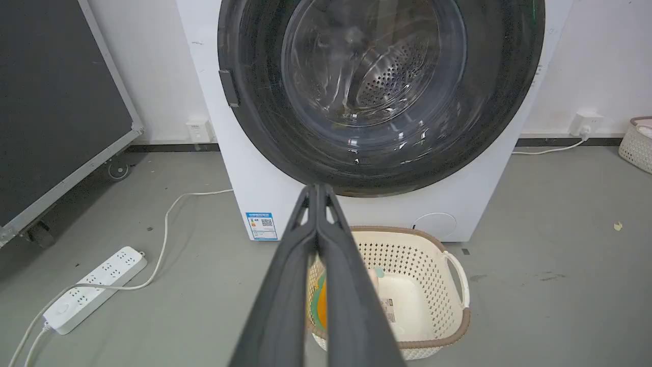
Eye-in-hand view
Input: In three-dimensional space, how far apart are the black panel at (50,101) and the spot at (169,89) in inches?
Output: 15.4
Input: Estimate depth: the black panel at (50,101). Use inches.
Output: 28.4
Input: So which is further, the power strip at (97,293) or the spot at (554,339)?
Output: power strip at (97,293)
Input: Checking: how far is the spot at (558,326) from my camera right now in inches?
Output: 20.2
